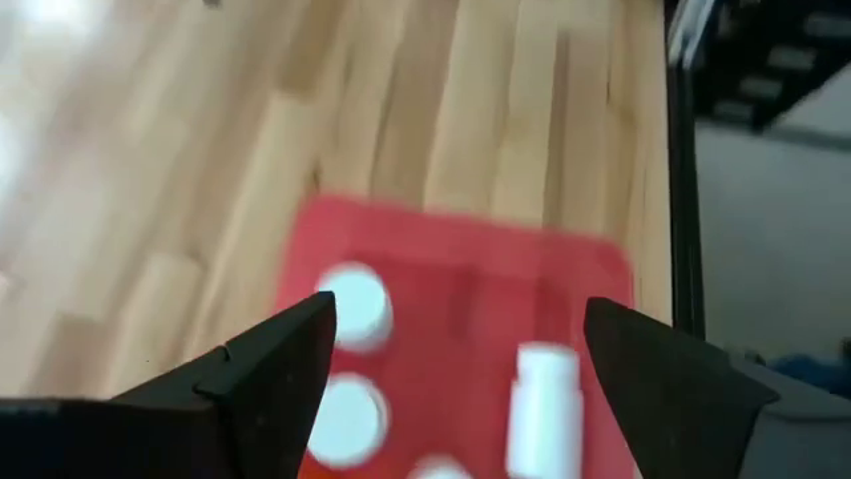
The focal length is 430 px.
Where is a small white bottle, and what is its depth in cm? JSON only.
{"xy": [545, 421], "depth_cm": 23.1}
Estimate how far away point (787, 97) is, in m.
0.506
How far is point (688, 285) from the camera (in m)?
0.304
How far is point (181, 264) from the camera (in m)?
0.293
